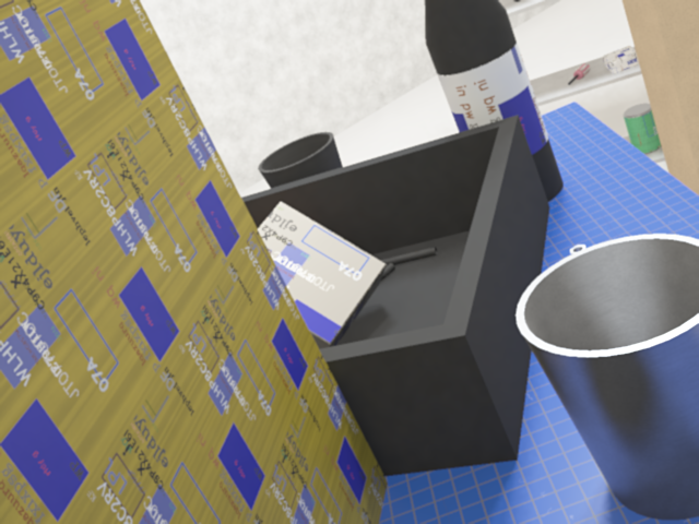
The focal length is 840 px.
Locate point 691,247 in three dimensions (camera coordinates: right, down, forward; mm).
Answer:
(133, -6, 327)

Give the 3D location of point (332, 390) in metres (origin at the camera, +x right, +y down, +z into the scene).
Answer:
(-0.008, 0.060, 0.391)

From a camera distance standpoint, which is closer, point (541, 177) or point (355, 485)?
point (355, 485)

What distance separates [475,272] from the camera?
0.415 metres

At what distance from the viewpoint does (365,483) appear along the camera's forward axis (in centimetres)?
39.8

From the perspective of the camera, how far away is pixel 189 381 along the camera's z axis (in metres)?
0.286

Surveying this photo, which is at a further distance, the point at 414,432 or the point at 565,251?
the point at 565,251

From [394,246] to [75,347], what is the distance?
1.404 ft

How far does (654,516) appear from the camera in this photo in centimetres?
33.9

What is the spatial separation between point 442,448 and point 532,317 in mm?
101

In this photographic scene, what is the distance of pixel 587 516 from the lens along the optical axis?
0.354 meters

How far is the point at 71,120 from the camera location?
26.3 centimetres

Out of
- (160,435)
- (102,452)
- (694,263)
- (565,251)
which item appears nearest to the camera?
(102,452)

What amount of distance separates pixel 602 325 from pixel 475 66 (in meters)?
0.268

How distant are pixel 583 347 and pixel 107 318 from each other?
0.671 feet

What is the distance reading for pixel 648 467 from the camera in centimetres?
32.0

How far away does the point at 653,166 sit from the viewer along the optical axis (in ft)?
1.977

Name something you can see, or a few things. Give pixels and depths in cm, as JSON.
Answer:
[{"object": "cup", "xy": [631, 384], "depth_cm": 29.5}]
